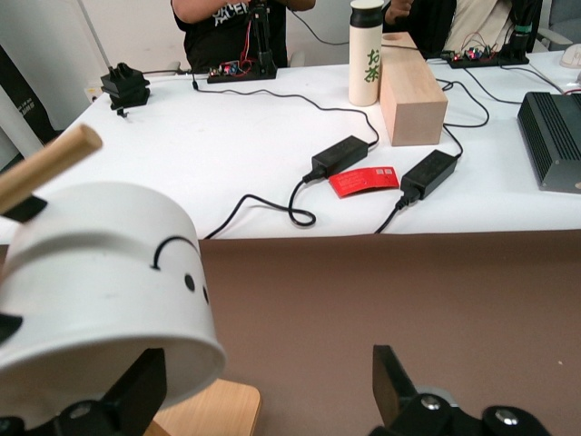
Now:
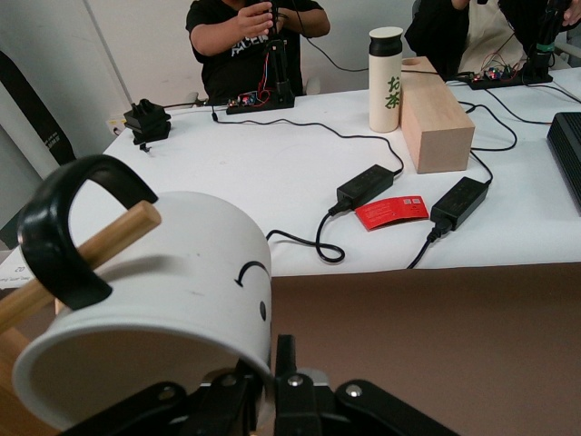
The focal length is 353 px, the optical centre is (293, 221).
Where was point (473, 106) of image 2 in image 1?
[449, 83]
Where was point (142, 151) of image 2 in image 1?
[120, 116]
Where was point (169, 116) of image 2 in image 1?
[148, 82]
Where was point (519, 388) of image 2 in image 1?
[467, 339]
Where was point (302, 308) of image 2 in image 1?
[272, 267]
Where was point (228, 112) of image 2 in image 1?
[209, 81]
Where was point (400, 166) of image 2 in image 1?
[376, 138]
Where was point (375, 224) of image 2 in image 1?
[347, 192]
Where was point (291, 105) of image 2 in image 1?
[273, 77]
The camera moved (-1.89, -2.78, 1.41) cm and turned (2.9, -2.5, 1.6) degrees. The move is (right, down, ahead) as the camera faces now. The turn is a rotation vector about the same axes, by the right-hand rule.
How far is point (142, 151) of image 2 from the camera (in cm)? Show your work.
Match in image 1: (120, 116)
Lens distortion: small
Without the rotation = (120, 116) rotated by (-2.9, 2.5, -1.6) degrees = (138, 142)
Disparity in y = 142 − 151 = -9 px, too small to triangulate
Depth by eye ≈ 89.9 cm
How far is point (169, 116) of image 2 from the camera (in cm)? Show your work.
Match in image 1: (148, 82)
Lens distortion: small
Without the rotation = (148, 82) rotated by (-2.9, 2.5, -1.6) degrees = (165, 108)
Disparity in y = 108 − 116 = -8 px, too small to triangulate
Depth by eye ≈ 94.3 cm
